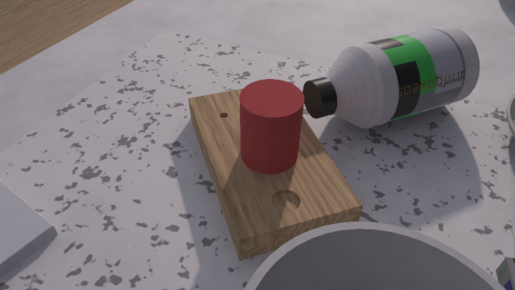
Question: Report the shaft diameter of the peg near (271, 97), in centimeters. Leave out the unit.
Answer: 4

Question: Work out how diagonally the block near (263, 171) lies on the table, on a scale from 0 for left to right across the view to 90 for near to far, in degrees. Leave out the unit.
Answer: 71

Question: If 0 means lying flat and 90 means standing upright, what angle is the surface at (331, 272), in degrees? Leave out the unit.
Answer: 87

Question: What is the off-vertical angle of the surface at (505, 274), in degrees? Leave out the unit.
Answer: 0

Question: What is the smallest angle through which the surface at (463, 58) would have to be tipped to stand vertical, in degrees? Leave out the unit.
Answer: 43

